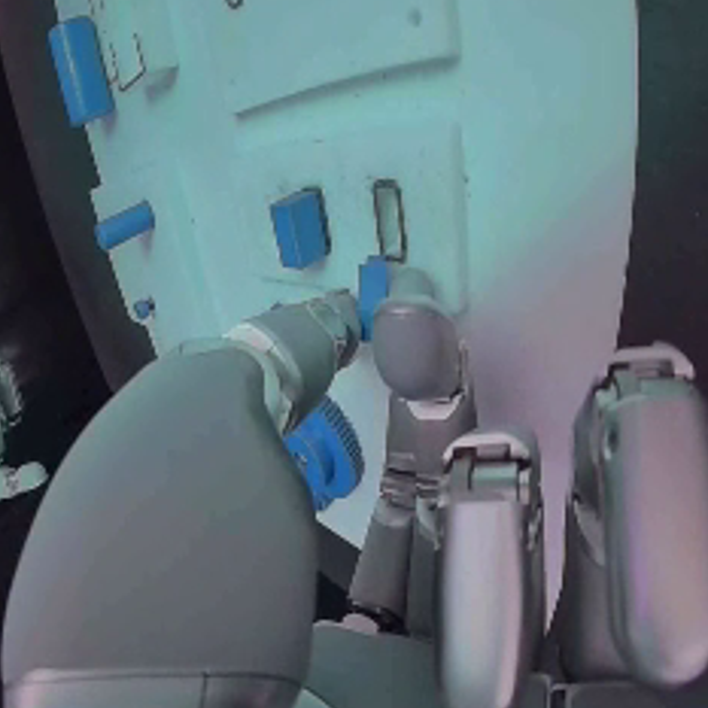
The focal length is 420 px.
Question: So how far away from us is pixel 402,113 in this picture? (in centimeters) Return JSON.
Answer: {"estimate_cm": 12.9}

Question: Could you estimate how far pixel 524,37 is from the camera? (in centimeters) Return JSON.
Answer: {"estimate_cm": 9.6}

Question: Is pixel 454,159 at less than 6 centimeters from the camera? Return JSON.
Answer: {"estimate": false}

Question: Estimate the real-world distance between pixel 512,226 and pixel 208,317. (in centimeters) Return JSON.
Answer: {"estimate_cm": 20.1}

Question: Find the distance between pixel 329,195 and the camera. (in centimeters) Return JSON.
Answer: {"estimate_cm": 15.4}

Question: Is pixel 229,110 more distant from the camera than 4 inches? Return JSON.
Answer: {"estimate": true}

